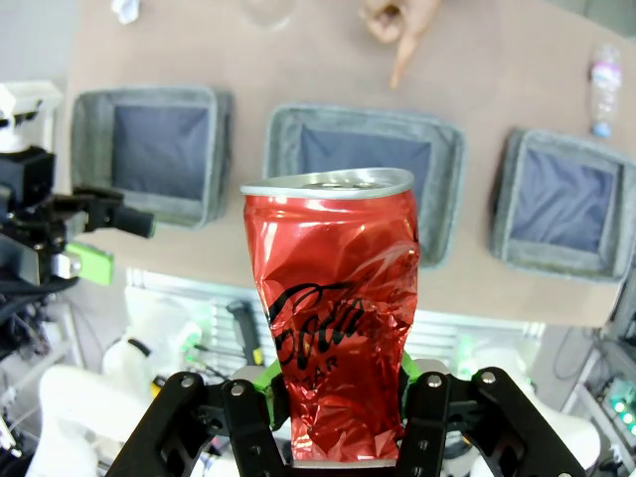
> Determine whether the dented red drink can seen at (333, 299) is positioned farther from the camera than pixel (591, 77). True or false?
false
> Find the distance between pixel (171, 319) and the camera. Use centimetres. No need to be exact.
80 cm
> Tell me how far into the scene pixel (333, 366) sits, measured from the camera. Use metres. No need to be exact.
0.11 m
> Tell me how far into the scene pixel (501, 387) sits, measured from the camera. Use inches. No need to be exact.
4 in
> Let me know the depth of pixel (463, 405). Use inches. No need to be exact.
4 in
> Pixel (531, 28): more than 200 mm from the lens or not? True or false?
true
